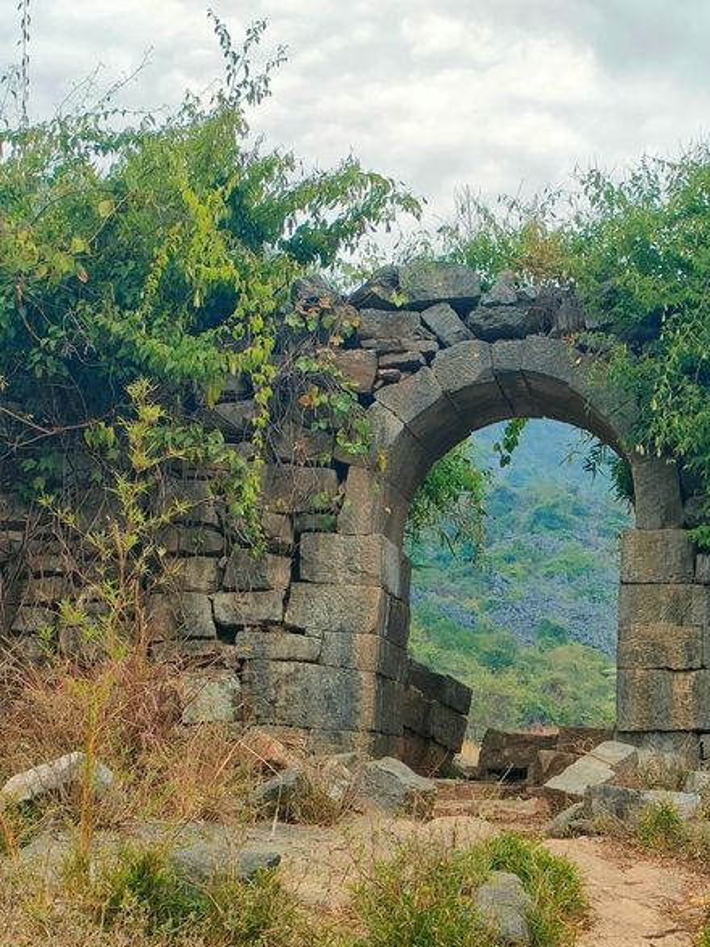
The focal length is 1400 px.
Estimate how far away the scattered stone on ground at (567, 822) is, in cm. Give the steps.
Opposite edges: (545, 832), (584, 808)
Physical size ≈ 23.7 cm
Size in pixels = √((584 − 545)² + (832 − 808)²) = 46 px
Depth = focal length × physical size ÷ size in pixels = 1400 × 23.7 ÷ 46 = 721.3 cm
